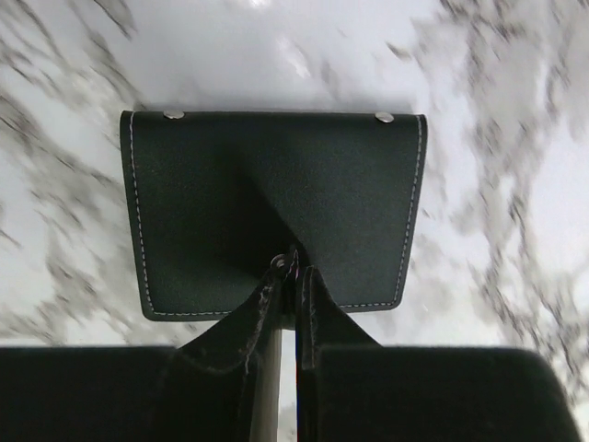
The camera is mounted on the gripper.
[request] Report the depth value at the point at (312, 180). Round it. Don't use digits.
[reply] Fourteen centimetres.
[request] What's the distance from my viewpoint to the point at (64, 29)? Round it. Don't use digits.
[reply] Thirteen centimetres.
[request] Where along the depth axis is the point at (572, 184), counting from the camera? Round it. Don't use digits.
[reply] Seventeen centimetres.
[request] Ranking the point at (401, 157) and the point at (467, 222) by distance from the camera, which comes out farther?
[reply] The point at (467, 222).
